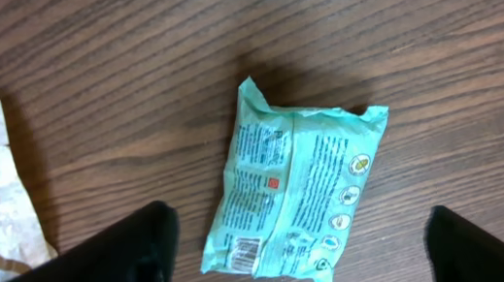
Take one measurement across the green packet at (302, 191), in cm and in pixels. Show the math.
Real size ~ 7.2 cm
Endpoints: (224, 174), (357, 203)
Apparent size = sqrt((357 - 224)**2 + (203 - 174)**2) = 136 px
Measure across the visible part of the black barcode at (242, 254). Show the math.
Real size ~ 1.4 cm
Endpoints: (233, 252), (256, 257)
Apparent size = sqrt((256 - 233)**2 + (257 - 252)**2) = 24 px
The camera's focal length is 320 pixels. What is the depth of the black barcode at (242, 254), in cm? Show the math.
Depth = focal length * real size / apparent size = 320 * 1.4 / 24 = 18.7 cm
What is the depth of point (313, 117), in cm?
15.0
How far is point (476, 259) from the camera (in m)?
0.070
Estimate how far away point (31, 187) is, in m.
0.186
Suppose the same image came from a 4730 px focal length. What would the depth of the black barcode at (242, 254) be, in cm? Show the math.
Depth = focal length * real size / apparent size = 4730 * 1.4 / 24 = 275.9 cm
